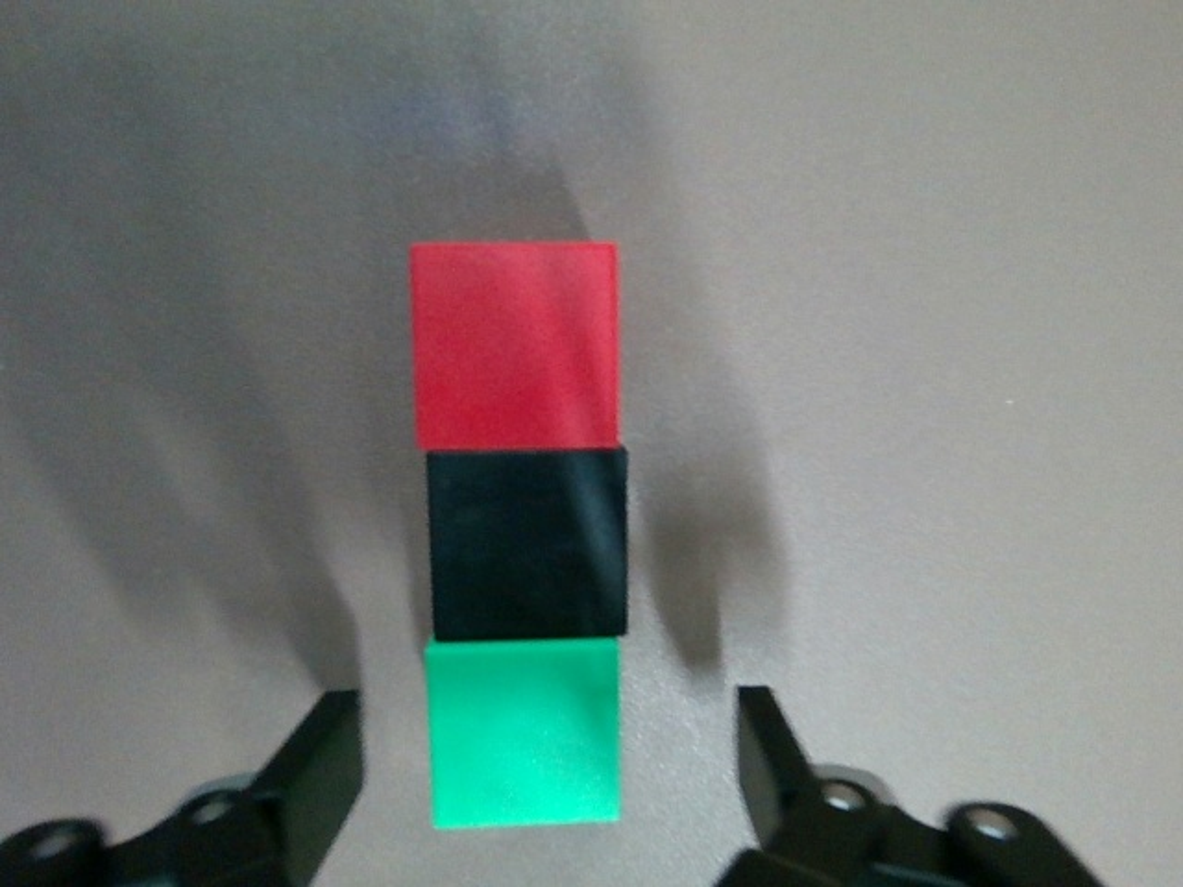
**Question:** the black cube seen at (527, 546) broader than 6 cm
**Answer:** no

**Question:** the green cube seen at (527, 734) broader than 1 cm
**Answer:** yes

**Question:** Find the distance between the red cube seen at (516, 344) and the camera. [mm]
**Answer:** 122 mm, roughly.

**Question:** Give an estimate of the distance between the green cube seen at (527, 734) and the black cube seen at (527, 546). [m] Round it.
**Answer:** ~0.04 m

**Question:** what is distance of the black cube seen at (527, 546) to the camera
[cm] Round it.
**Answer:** Roughly 13 cm from the viewpoint.

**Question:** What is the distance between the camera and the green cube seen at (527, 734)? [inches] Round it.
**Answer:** Close to 5 in.

